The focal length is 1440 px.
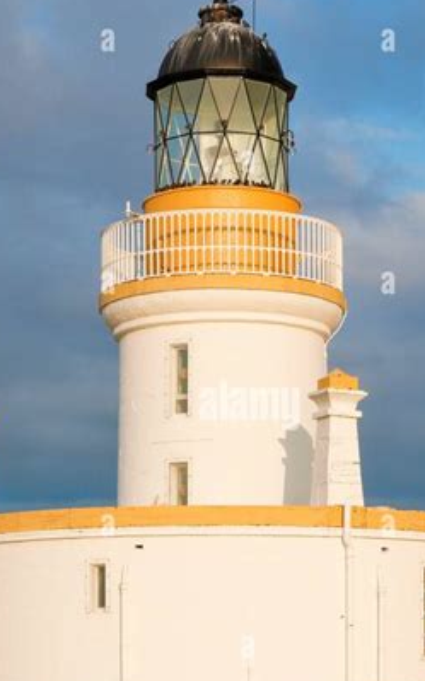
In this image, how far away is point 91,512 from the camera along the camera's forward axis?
22.3 meters

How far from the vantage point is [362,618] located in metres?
22.2

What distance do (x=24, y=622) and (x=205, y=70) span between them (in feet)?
32.2

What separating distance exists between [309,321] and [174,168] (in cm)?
359

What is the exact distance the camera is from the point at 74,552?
73.8 feet

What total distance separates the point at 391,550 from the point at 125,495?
5175mm

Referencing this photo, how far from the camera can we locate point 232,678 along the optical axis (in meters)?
21.6

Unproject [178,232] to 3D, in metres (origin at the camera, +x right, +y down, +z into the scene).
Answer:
(-0.59, -1.84, 25.03)

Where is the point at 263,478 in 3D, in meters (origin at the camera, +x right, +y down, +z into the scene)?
(0.87, 2.36, 24.50)

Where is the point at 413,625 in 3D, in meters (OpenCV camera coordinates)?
(3.25, 4.59, 22.88)

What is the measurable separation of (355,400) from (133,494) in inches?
176

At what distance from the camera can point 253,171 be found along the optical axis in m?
25.3

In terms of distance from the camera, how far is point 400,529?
2269cm

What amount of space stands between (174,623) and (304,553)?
7.42 ft

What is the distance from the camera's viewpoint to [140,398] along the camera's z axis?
25395 millimetres

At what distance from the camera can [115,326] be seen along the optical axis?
85.5 feet

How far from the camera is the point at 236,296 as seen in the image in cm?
2464

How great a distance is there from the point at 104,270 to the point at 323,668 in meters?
8.40
